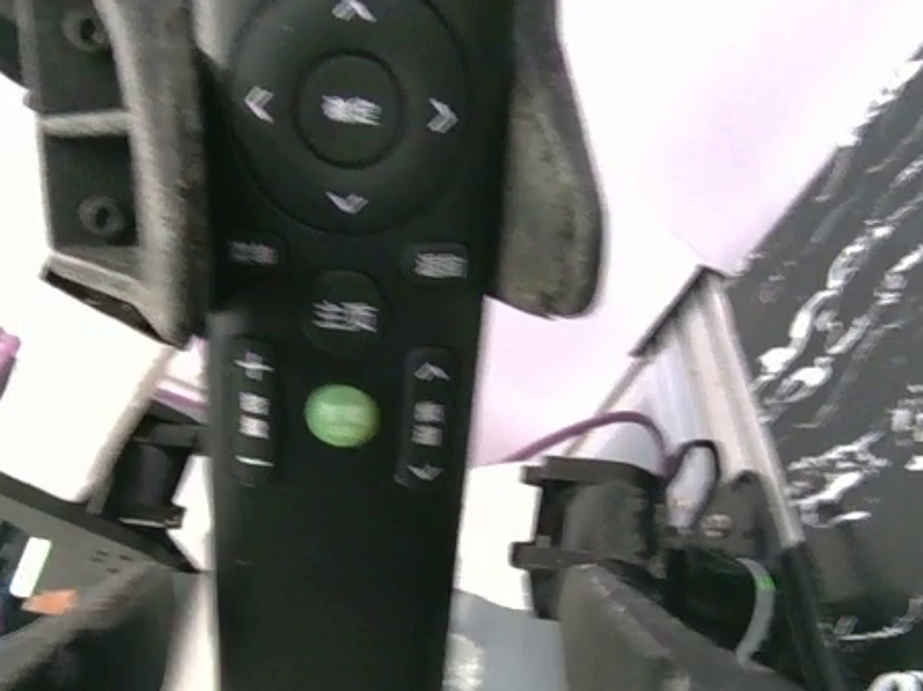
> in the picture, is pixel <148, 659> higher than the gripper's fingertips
No.
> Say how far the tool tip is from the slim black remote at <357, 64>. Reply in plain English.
About 8.0 cm.
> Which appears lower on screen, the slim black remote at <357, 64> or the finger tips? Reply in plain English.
The finger tips are lower in the image.
